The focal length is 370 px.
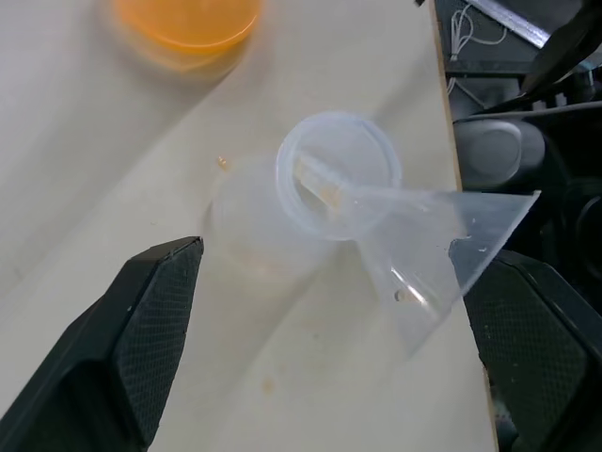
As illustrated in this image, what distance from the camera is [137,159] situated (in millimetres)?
229

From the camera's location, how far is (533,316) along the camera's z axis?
2.81 inches

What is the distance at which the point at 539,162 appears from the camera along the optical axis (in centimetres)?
48.1

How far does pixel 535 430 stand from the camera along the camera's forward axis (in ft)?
0.233

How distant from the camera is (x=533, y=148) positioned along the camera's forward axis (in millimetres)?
481

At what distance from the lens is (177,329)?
0.268 ft

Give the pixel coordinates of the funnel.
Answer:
(414,240)

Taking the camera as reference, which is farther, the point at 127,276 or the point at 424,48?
the point at 424,48

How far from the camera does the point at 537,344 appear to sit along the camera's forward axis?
0.231 ft

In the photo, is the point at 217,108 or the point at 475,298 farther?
the point at 217,108

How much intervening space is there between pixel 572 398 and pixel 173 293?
7.7cm

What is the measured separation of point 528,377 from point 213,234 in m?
0.193

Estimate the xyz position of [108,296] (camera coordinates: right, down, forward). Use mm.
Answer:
(-35, 12, 67)

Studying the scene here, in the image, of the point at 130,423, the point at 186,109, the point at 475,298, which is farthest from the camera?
the point at 186,109

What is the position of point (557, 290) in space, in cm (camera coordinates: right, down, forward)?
(5.0, 1.2, 7.1)

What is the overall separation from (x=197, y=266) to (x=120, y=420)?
43 mm

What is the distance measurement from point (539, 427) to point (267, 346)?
181 millimetres

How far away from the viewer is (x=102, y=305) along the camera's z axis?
65 mm
